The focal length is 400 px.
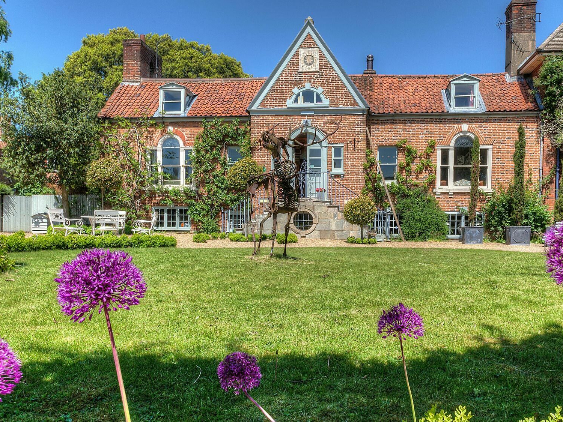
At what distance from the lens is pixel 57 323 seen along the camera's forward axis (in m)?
4.45

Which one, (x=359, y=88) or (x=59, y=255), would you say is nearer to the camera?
(x=59, y=255)

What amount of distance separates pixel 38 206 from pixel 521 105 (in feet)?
69.9

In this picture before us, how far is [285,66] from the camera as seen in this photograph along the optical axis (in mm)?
16641

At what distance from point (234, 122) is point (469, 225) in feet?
35.4

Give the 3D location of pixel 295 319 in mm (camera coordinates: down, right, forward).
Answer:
(1225, 168, 4512)

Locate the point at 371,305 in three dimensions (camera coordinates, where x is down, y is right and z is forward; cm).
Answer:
(122, 116, 504)

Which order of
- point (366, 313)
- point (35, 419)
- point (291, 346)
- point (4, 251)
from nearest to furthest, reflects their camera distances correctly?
point (35, 419) → point (291, 346) → point (366, 313) → point (4, 251)

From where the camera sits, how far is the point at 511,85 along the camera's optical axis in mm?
16881

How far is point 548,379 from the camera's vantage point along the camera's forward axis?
9.39ft

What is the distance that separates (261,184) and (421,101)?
11.4m

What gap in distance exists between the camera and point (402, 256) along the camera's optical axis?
10026 mm

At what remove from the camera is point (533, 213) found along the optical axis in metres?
14.9

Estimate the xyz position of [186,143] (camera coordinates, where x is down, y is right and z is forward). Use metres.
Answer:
(-3.01, -4.17, 18.07)

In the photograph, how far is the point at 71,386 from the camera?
2.97 metres

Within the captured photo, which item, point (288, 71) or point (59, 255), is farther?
point (288, 71)

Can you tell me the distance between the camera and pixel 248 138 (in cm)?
1722

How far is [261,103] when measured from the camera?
1675 centimetres

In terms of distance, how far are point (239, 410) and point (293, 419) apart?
0.38m

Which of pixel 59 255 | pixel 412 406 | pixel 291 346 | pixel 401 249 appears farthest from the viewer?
pixel 401 249

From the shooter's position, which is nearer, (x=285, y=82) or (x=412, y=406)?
(x=412, y=406)

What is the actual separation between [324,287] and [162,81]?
672 inches

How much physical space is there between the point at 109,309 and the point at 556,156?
18427 millimetres
